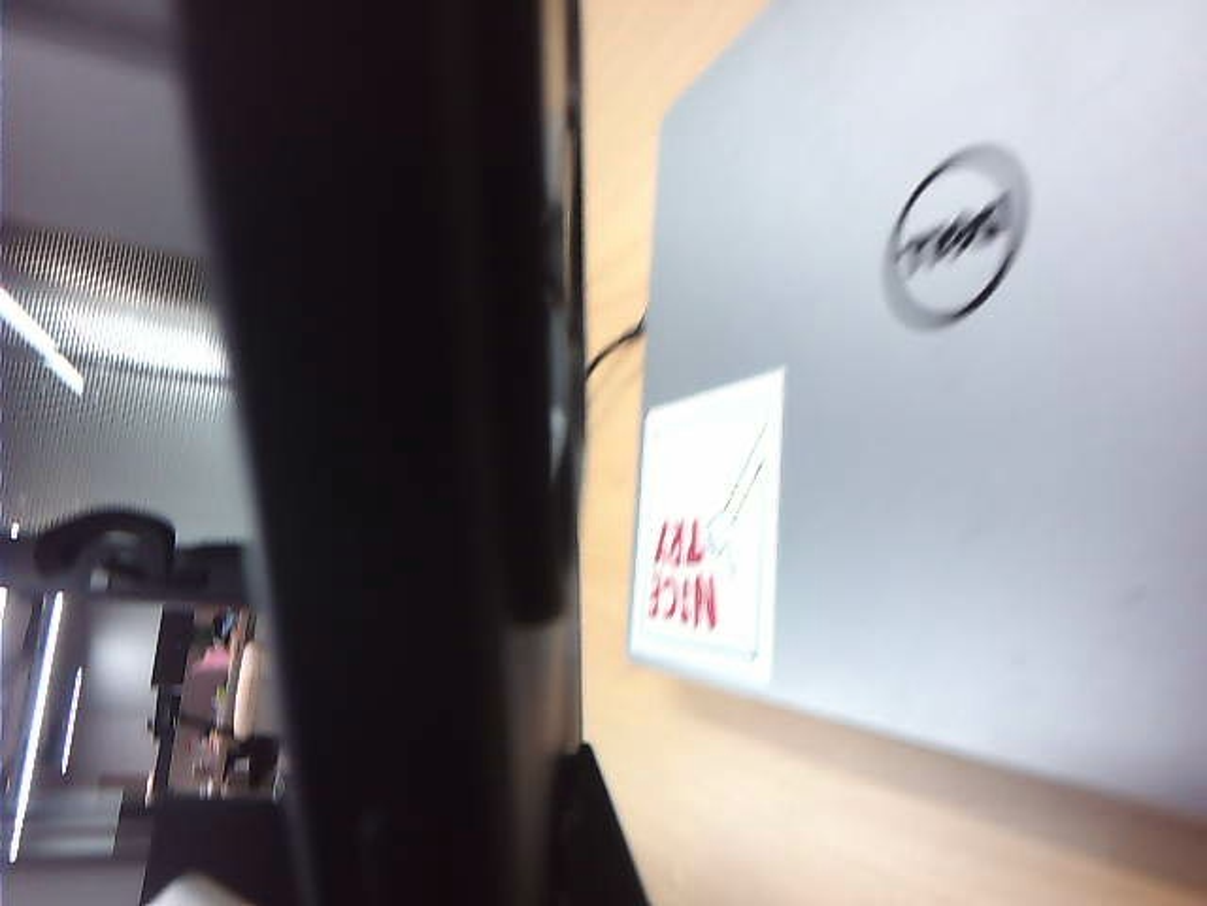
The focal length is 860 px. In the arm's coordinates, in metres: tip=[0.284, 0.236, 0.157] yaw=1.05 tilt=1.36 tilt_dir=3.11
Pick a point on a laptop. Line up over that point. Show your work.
Laptop: at (942, 472)
Where the gripper would land: (1177, 834)
Error right in the image ≈ -0.028 m
Error up in the image ≈ 0.075 m
Image right, in the arm's axes = (cos(yaw), sin(yaw)) = (cos(1.05), sin(1.05)) = (0.498, 0.867)
Image up, in the arm's axes = (-sin(yaw), cos(yaw)) = (-0.867, 0.498)
Move = error right · image right + error up · image up = -0.028 · (0.498, 0.867) + 0.075 · (-0.867, 0.498) = (-0.079, 0.013) m
New position = tip + move = (0.284, 0.236) + (-0.079, 0.013) = (0.205, 0.249) m
Distance to move = √((-0.079)² + 0.013²) = 0.080 m
Lined up before the move (within 0.02 m)? 0.080 ≥ 0.02, so no
